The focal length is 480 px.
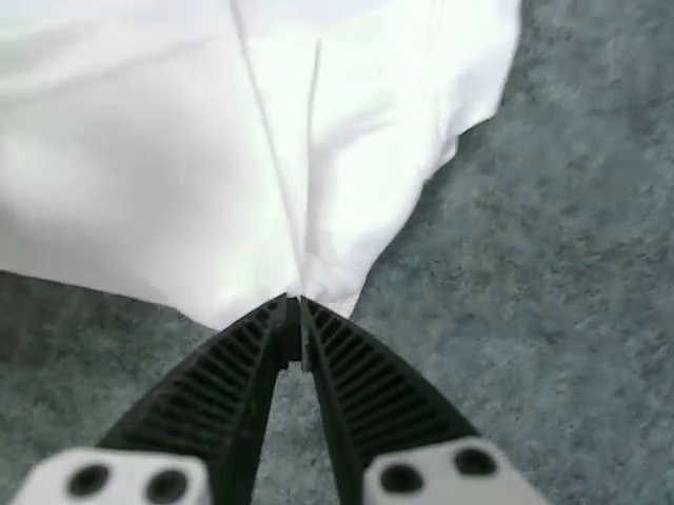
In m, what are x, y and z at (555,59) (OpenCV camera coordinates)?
(0.067, -0.055, 0.142)

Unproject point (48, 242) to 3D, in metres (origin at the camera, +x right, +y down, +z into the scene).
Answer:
(-0.085, -0.001, 0.145)

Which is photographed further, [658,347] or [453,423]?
[658,347]

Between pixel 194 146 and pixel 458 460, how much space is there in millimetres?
108

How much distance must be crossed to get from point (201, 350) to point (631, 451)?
0.17 metres

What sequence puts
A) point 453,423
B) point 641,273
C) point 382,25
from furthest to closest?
point 641,273, point 382,25, point 453,423

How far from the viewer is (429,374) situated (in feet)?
0.55

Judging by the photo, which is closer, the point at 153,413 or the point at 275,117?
the point at 153,413

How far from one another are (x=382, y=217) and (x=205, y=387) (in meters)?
0.07

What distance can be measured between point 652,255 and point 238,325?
0.14 meters

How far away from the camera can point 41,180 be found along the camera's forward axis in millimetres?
139

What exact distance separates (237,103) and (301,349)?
2.82 inches

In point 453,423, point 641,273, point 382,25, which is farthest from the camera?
point 641,273

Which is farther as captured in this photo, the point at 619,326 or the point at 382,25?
the point at 619,326

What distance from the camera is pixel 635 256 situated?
0.16 meters

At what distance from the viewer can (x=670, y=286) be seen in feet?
0.54

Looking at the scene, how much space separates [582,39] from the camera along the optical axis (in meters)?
0.14

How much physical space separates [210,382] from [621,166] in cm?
13.9

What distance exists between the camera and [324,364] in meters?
0.10

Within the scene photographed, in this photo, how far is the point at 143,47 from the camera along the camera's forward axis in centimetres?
13.4

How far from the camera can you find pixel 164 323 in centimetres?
15.8

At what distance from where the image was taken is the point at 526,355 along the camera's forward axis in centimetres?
16.9

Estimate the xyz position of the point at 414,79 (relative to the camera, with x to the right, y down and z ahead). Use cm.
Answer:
(2.4, -4.7, 13.6)
